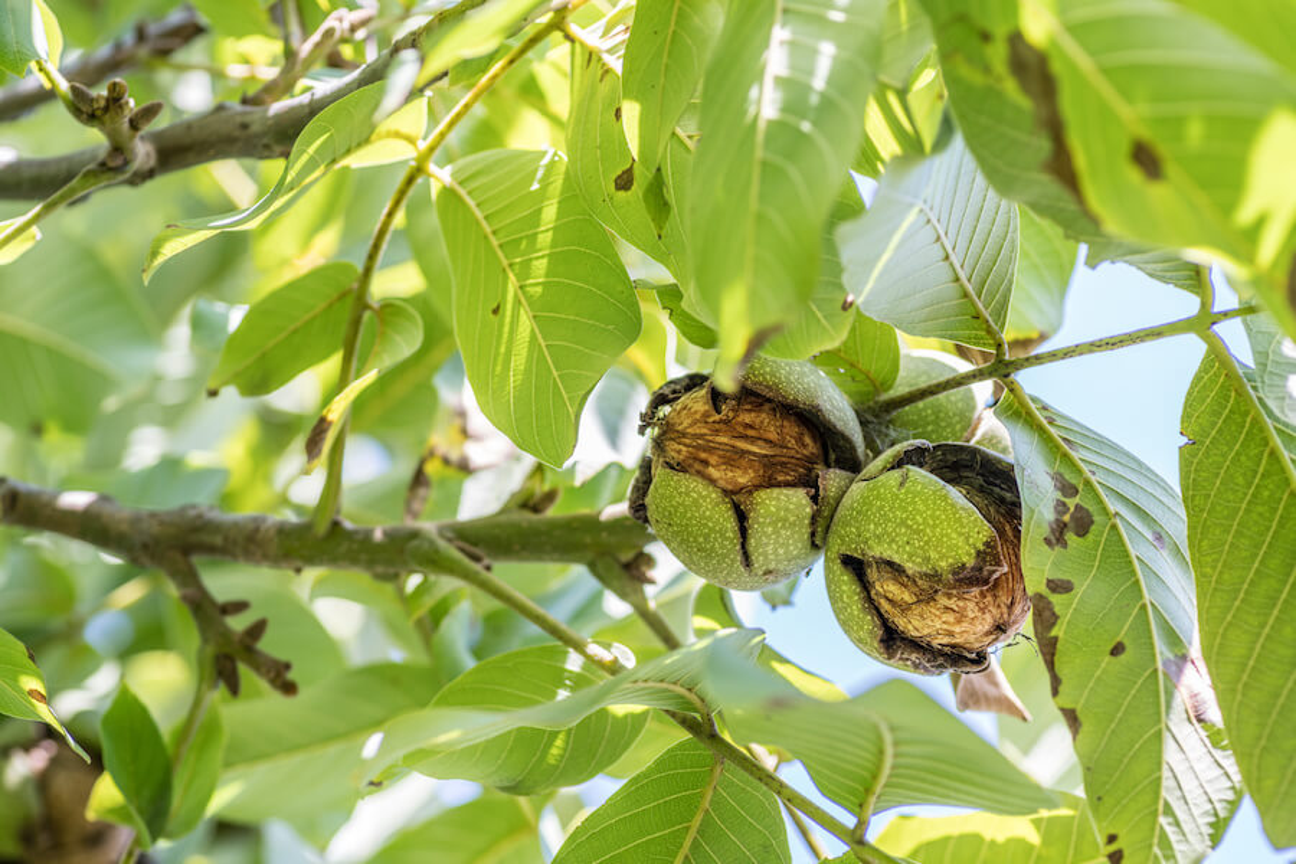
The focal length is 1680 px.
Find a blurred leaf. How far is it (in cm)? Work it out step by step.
Location: (532, 294)
Edge pixels: (506, 150), (563, 461)
Apparent size = sqrt((563 - 506)^2 + (461 - 150)^2) = 316 px
Actual size: about 7.4 cm
Distance = focal length * actual size / apparent size = 1680 * 7.4 / 316 = 39.3 cm
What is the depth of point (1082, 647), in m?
0.353
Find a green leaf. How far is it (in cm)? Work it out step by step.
Location: (578, 703)
Edge pixels: (373, 761), (756, 651)
Apparent size = sqrt((756 - 373)^2 + (761 - 651)^2) = 398 px
Actual size: about 8.0 cm
Distance = focal length * actual size / apparent size = 1680 * 8.0 / 398 = 33.8 cm
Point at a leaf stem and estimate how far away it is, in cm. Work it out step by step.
Location: (1056, 354)
Edge pixels: (869, 406), (1254, 308)
Apparent size = sqrt((1254 - 869)^2 + (406 - 308)^2) = 397 px
Actual size: about 8.9 cm
Distance = focal length * actual size / apparent size = 1680 * 8.9 / 397 = 37.7 cm
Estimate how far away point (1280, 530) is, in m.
0.352
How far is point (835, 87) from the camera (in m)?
0.283
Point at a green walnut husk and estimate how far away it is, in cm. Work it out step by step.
Location: (930, 559)
Edge pixels: (922, 671), (936, 444)
Apparent size = sqrt((936 - 922)^2 + (671 - 444)^2) = 227 px
Actual size: about 5.1 cm
Distance = focal length * actual size / apparent size = 1680 * 5.1 / 227 = 37.7 cm
